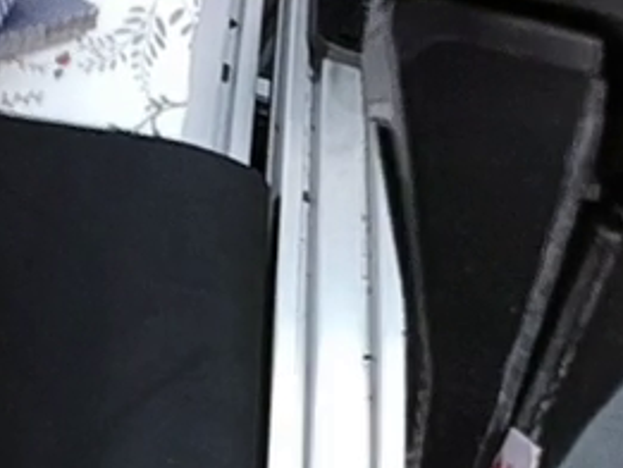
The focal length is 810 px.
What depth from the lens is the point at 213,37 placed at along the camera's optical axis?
0.392m

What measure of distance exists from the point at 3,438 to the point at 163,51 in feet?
0.642

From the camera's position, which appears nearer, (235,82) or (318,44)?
(235,82)

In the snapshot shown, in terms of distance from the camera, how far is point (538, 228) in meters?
0.083

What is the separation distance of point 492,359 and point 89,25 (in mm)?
317

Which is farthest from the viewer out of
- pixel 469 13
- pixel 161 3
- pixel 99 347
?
pixel 161 3

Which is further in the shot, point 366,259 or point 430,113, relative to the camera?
point 366,259

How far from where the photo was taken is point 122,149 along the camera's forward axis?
333 millimetres

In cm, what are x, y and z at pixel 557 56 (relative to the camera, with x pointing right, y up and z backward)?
(2.3, 1.7, -7.4)

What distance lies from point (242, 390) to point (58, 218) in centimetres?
9.9

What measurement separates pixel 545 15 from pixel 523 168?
15 millimetres

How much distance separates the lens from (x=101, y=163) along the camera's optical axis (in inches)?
12.89

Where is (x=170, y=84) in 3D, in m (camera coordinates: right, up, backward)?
(-0.065, 0.069, -0.367)

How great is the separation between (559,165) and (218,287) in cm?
25.3

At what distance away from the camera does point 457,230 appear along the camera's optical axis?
84 millimetres

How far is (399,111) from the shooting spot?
0.079 m

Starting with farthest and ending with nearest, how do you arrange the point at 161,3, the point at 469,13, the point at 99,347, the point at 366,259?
the point at 161,3 → the point at 366,259 → the point at 99,347 → the point at 469,13

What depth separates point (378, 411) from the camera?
32.8 cm

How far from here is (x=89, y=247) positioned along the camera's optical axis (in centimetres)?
30.9

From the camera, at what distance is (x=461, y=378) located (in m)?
0.094

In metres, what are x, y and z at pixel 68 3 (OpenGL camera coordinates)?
(-0.111, 0.106, -0.353)

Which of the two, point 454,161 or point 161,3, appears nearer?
point 454,161

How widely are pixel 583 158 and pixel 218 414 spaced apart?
0.788 ft
